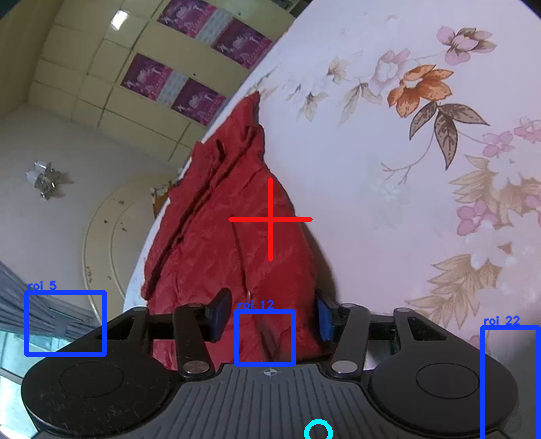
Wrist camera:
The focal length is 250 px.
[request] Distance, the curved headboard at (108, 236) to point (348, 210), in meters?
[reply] 1.88 m
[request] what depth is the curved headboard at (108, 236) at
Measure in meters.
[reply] 1.59 m
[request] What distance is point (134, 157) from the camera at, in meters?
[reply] 2.31 m
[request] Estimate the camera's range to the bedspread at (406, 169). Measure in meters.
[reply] 0.16 m
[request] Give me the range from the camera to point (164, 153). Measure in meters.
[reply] 2.56 m
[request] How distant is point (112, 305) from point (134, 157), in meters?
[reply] 1.67 m
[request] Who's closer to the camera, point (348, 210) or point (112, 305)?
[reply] Point (348, 210)
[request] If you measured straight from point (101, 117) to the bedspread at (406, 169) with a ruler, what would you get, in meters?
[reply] 2.94 m
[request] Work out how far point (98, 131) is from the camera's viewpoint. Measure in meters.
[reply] 2.14 m
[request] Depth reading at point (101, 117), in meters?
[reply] 2.03 m
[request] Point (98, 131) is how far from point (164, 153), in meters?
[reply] 0.85 m
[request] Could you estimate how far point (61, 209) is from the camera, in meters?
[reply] 1.45 m
